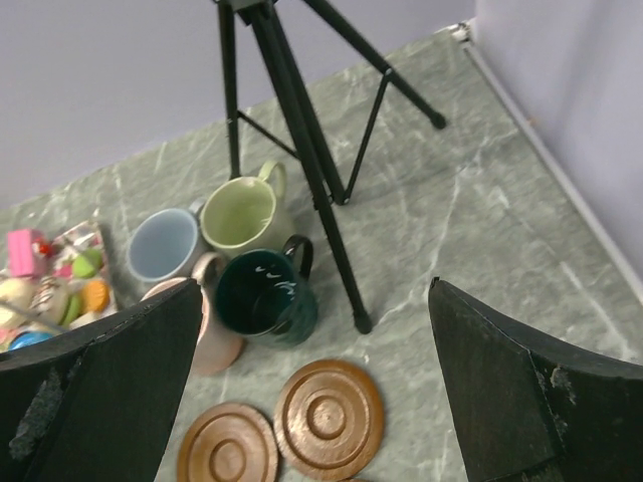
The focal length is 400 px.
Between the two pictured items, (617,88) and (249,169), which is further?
(249,169)

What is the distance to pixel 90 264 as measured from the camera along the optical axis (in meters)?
0.55

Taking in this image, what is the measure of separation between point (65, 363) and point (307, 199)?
448 millimetres

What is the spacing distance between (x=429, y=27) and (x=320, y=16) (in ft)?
1.17

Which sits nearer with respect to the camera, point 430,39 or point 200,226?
point 200,226

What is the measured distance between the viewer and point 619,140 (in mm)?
373

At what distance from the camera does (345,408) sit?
0.39 m

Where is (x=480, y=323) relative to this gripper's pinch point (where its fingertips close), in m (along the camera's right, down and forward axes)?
(0.043, 0.003, -0.051)

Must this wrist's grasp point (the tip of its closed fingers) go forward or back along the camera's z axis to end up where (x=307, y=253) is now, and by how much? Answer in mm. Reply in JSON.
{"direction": "forward", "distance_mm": 276}

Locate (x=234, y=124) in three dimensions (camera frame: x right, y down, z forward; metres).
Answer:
(-0.099, -0.121, 0.415)

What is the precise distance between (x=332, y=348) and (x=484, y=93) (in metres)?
0.38

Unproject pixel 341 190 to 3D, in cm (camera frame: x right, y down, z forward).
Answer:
(1.4, -5.7, 46.3)

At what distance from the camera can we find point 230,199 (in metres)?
0.45

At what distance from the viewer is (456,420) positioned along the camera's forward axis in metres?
0.12

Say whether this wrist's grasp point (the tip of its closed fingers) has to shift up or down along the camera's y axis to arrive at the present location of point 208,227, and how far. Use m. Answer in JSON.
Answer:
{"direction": "up", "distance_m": 0.031}

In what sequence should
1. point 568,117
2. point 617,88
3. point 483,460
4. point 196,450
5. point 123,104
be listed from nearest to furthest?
point 483,460 → point 617,88 → point 196,450 → point 568,117 → point 123,104

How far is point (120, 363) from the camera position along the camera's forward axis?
92mm

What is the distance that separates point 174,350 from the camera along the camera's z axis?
0.401 feet

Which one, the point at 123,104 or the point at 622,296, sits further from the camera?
the point at 123,104

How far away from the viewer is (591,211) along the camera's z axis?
1.409 ft

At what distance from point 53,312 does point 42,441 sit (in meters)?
0.52

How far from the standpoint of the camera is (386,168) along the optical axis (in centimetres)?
50.6

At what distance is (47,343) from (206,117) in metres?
0.59

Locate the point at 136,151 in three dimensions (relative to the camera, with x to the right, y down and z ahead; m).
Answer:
(-0.316, -0.144, 0.645)

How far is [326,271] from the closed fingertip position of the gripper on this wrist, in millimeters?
314

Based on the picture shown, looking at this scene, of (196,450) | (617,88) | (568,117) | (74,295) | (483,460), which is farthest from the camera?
(74,295)

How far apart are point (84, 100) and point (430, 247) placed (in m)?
0.52
